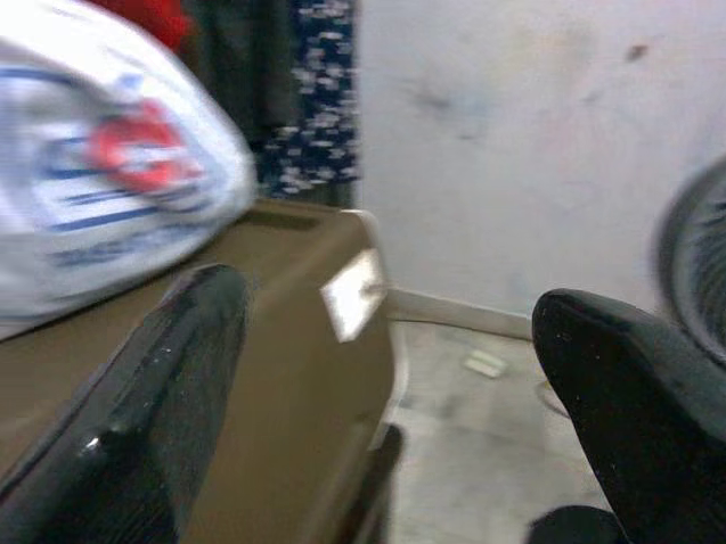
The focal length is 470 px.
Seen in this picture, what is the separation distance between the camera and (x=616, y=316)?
0.077 meters

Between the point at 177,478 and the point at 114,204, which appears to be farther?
the point at 114,204

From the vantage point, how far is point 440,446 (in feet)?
3.448

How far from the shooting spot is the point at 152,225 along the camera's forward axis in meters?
0.327

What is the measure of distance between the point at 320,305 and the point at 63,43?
230 mm

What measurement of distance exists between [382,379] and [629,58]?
109.8 cm

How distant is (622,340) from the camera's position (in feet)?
0.236

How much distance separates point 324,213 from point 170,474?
395 mm

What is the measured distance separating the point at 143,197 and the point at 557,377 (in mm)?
303

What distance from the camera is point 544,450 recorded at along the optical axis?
1046 mm

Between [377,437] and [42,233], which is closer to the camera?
[42,233]

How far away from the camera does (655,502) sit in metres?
0.065

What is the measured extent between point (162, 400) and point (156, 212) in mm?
300

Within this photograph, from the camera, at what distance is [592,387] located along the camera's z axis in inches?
3.16

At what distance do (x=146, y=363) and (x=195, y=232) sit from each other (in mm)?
322

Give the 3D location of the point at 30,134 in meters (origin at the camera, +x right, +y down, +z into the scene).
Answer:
(-0.193, -0.080, 0.268)

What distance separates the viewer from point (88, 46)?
11.46 inches

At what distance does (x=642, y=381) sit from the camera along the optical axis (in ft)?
0.219

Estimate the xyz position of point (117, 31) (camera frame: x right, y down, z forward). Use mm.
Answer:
(-194, -191, 365)

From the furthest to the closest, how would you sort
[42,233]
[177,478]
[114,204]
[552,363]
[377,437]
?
[377,437]
[114,204]
[42,233]
[552,363]
[177,478]

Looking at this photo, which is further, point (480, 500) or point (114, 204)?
point (480, 500)

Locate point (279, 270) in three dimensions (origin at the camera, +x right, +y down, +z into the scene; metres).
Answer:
(-0.059, -0.001, 0.329)

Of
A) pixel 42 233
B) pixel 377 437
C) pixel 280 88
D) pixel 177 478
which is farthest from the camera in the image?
pixel 280 88
